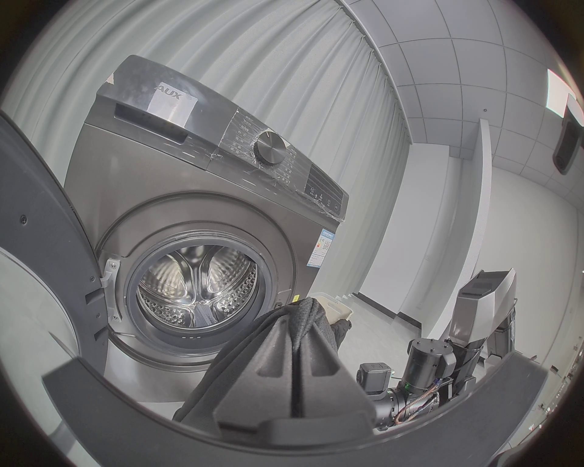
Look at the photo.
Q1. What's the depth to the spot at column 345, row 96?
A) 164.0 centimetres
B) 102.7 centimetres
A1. B

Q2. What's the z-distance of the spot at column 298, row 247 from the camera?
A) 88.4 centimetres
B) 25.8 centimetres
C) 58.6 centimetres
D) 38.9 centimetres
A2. D

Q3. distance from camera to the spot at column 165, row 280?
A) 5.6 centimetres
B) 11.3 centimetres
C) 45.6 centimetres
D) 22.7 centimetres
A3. C

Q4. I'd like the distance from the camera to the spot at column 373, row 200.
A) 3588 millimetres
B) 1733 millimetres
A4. B

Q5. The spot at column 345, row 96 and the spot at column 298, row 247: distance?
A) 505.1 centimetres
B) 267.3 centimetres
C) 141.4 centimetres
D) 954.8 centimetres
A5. C

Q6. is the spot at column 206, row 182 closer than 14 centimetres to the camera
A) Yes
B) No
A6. B

